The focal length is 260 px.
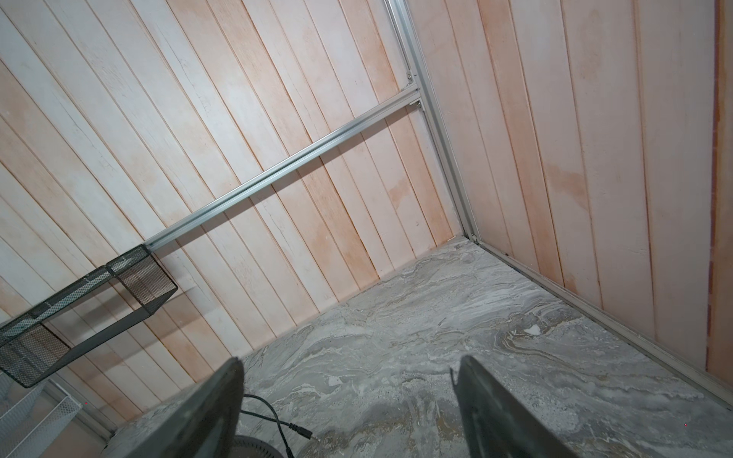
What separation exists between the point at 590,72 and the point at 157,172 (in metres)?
0.808

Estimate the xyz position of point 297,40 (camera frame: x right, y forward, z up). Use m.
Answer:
(-0.113, 0.574, 0.385)

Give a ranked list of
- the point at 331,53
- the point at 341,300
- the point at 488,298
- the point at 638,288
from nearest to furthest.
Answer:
the point at 638,288
the point at 488,298
the point at 331,53
the point at 341,300

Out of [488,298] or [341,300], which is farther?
[341,300]

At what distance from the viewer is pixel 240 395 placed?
8.7cm

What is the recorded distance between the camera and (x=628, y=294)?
366mm

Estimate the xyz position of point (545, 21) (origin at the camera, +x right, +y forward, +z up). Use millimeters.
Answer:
(238, 308, 228)

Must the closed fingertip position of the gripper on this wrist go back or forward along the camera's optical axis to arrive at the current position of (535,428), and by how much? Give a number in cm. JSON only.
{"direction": "back", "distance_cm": 3.1}

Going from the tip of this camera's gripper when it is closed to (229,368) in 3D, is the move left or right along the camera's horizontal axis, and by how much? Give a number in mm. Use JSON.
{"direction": "left", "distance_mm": 37}

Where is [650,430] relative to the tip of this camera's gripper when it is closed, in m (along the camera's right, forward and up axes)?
(0.310, 0.168, -0.146)

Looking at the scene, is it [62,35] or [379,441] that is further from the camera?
[62,35]

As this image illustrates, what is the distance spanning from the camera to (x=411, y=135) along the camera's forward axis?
2.155 feet

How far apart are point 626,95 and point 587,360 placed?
0.301 m

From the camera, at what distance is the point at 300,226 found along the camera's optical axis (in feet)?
2.269

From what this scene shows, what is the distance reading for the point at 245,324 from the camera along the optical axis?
2.437ft

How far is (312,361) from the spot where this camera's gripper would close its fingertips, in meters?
0.546

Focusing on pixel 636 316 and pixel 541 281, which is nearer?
pixel 636 316

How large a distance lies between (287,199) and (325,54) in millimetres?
332

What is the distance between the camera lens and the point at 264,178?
0.608 meters

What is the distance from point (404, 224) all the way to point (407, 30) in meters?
0.428

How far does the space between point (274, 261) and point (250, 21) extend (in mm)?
531

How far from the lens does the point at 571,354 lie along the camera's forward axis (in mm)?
349

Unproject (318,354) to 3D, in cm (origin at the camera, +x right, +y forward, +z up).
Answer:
(-6.7, 58.4, -27.9)

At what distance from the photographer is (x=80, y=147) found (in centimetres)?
59.0

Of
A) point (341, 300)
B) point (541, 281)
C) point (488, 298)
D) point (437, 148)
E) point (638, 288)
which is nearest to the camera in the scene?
point (638, 288)

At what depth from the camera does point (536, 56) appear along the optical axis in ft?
1.105

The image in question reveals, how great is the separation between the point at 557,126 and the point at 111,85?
858mm
